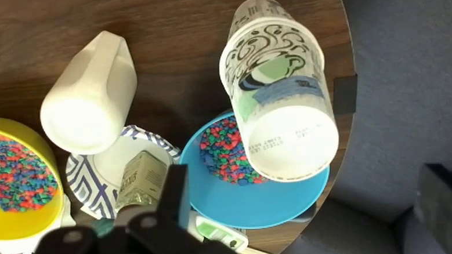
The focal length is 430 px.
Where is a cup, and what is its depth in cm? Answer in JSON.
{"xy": [272, 61], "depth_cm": 30.1}
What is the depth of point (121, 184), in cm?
51.4
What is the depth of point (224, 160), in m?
0.544
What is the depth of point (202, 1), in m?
0.450
